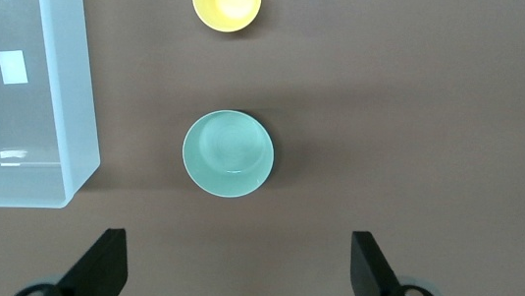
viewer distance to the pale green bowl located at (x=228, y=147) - 21.4 inches.
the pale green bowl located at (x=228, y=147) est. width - 4.8 inches.
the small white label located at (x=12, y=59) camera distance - 20.9 inches.
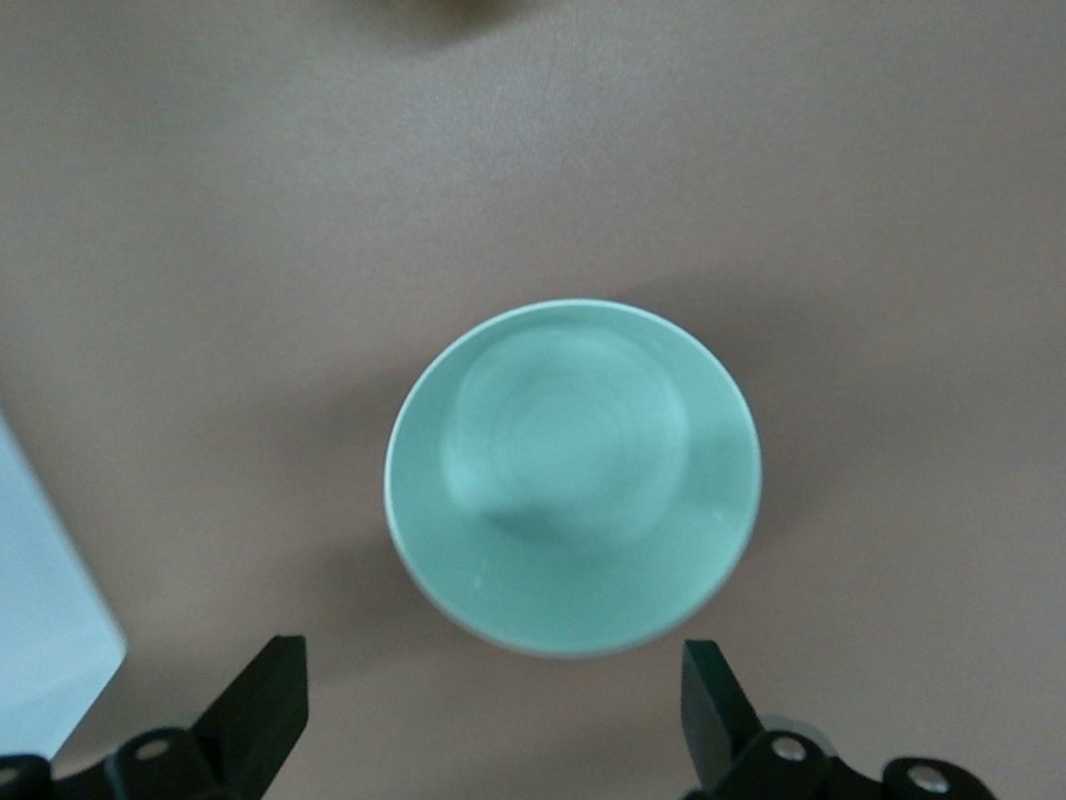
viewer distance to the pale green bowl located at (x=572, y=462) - 9.5 inches.
